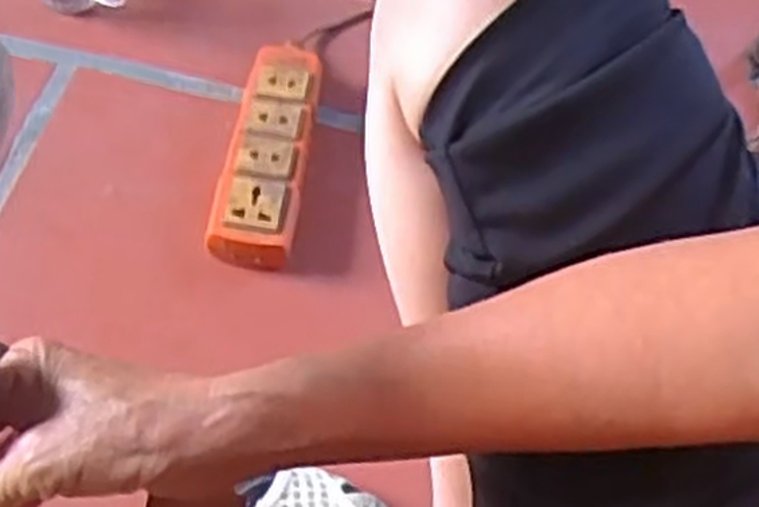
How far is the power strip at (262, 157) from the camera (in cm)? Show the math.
Edge pixels: (291, 45), (242, 267)
Physical span ≈ 17.8 cm
Span in the image = √((291 − 242)² + (267 − 45)²) = 227 px
Focal length ≈ 1030 px
Depth = focal length × physical span ÷ span in the image = 1030 × 17.8 ÷ 227 = 80.8 cm
